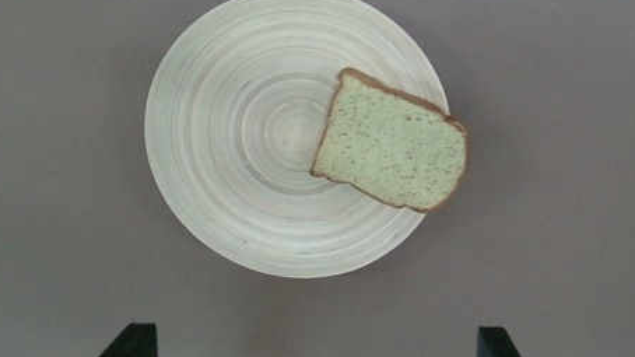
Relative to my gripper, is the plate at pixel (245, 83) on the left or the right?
Left.

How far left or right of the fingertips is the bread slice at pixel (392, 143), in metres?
0.046 metres to the right.

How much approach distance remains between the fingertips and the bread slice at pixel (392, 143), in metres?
0.360 metres.

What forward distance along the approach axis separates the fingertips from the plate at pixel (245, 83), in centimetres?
38.3 centimetres.

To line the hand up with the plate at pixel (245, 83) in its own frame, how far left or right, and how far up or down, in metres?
0.098 metres to the left, 0.077 metres up.

